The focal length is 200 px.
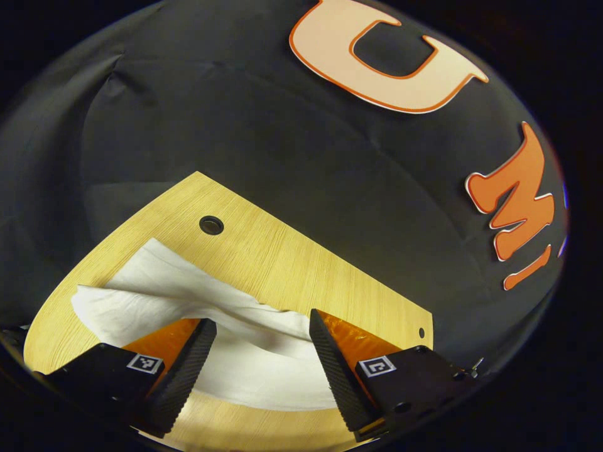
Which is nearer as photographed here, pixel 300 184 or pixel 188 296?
pixel 188 296

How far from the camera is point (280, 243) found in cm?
48.2

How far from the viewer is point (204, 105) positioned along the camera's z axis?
30.0 cm

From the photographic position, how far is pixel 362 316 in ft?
1.55

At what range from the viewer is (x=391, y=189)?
1.219 ft

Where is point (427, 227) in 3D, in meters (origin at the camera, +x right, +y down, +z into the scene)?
(0.304, 0.002, 0.414)

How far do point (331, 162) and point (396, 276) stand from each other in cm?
45.6

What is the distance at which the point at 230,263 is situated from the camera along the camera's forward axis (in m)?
0.36

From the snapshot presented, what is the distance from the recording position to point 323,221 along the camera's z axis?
1.598 feet

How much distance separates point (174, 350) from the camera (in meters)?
0.07

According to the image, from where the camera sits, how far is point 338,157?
0.35m

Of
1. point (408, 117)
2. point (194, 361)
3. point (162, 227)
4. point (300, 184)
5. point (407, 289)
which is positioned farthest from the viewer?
point (407, 289)

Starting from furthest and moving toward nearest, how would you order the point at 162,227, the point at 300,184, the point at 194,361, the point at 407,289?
the point at 407,289 > the point at 300,184 > the point at 162,227 > the point at 194,361

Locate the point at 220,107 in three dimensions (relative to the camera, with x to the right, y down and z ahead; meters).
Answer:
(-0.145, -0.268, 0.305)

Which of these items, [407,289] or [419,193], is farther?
[407,289]

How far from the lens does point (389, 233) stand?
0.46 meters

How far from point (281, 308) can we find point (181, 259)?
0.707 feet

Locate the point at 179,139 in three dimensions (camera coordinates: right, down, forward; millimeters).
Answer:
(-270, -233, 361)

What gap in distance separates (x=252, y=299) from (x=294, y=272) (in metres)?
0.14

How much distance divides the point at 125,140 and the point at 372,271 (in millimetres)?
773

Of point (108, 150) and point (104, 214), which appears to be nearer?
point (108, 150)

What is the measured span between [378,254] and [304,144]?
0.37 m

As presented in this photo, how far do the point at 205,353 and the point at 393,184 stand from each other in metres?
0.41
